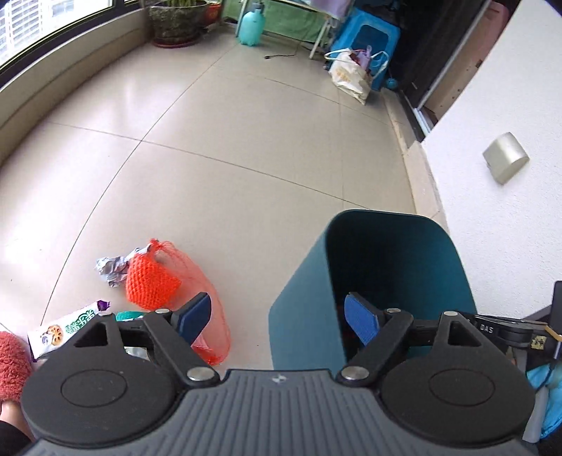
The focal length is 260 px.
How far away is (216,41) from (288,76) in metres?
0.518

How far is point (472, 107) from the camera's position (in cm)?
59.7

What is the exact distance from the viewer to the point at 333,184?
740mm

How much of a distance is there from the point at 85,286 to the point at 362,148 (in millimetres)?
940

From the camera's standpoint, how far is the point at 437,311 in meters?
0.333

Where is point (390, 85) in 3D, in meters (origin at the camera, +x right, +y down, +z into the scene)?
(0.645, -0.887, 1.301)

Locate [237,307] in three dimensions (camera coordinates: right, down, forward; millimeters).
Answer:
(-87, 141, 482)

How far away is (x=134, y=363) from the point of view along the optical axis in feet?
0.188

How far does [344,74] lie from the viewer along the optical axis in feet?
3.566

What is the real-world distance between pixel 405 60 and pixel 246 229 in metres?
1.444

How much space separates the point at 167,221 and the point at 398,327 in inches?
21.09

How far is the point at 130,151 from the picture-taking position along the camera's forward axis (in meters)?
0.594

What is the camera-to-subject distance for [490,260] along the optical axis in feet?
1.538

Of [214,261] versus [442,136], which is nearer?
[214,261]

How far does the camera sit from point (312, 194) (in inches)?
27.35

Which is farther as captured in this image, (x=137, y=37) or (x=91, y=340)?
(x=137, y=37)

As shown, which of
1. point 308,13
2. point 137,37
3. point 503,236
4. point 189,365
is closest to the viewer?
point 189,365
